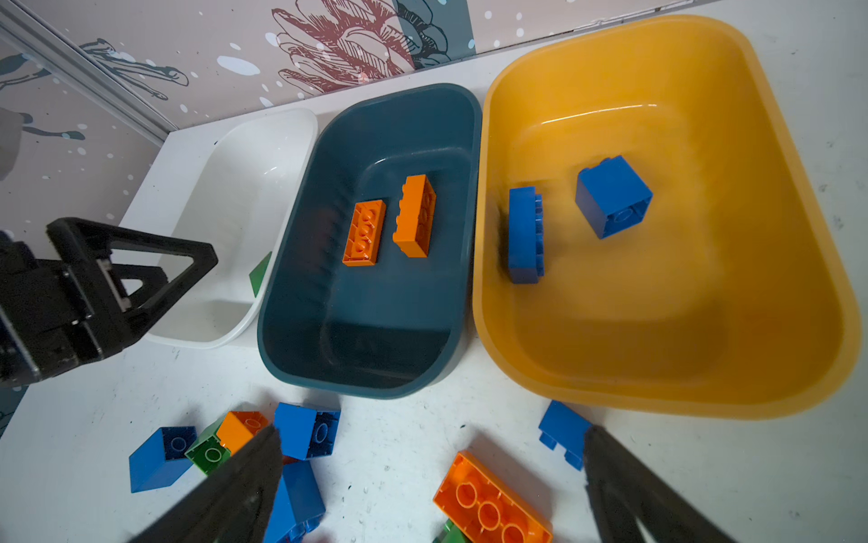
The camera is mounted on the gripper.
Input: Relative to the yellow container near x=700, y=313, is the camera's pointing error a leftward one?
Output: Yes.
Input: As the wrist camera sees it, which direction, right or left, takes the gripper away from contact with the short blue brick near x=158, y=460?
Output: Right.
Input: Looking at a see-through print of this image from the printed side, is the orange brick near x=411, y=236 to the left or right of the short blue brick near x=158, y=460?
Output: Right.
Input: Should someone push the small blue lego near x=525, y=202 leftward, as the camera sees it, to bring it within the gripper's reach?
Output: Yes.
